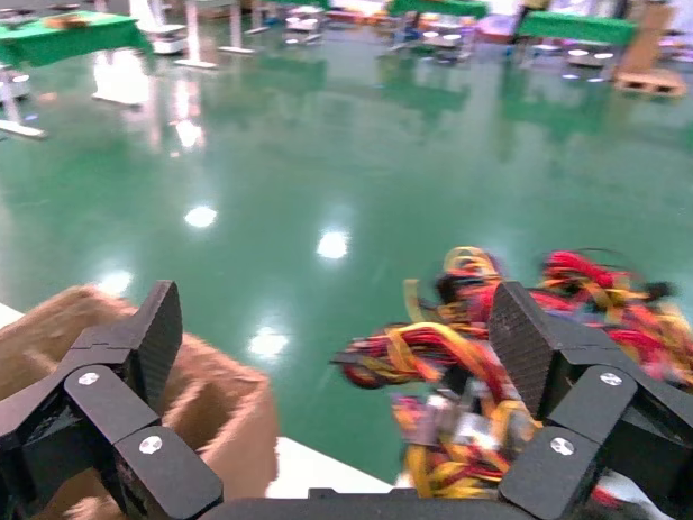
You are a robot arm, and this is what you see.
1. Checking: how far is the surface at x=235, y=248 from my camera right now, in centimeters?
Approx. 219.0 cm.
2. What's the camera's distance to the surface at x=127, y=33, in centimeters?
Approx. 338.3 cm.
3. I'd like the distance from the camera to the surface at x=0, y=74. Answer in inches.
Approx. 119.8 in.
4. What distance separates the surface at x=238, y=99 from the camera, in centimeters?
Approx. 388.3 cm.
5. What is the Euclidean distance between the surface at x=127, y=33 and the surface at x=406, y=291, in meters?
Approx. 2.857 m.
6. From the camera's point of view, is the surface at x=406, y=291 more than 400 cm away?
No.
